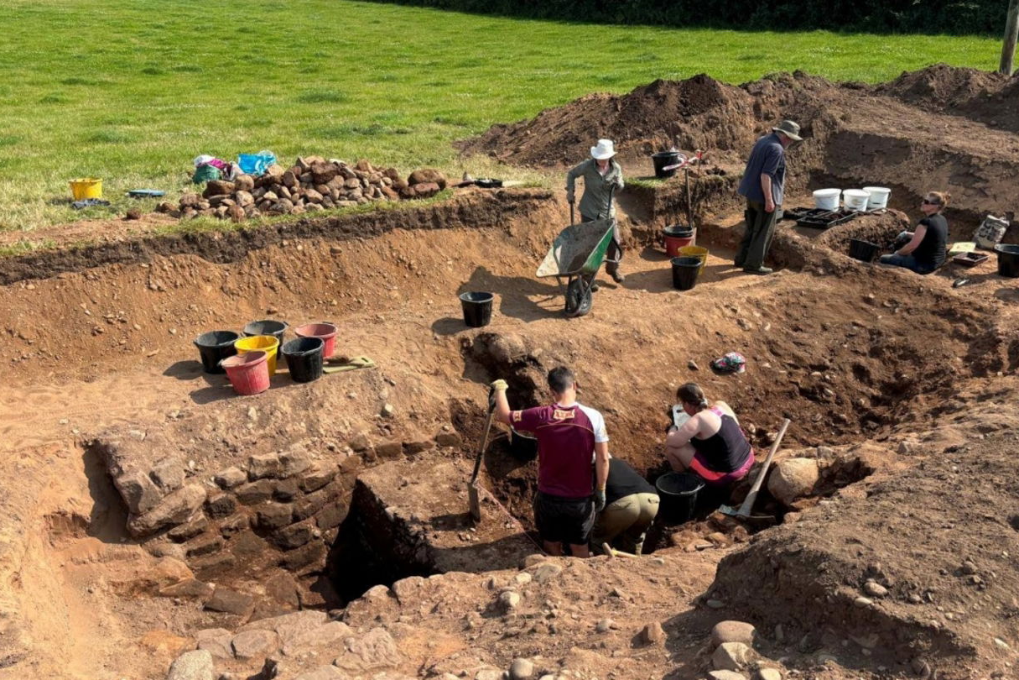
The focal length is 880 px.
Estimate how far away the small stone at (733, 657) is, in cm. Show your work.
Edge pixels: (711, 656), (754, 656)
Physical size ≈ 21.9 cm
Apparent size = 754 - 711 = 43 px
Depth = focal length · physical size / apparent size = 880 · 21.9 / 43 = 448.2 cm
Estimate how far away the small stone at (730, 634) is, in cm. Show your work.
Edge pixels: (710, 633), (756, 632)
Physical size ≈ 24.8 cm
Apparent size = √((756 - 710)² + (633 - 632)²) = 46 px
Depth = focal length · physical size / apparent size = 880 · 24.8 / 46 = 474.4 cm
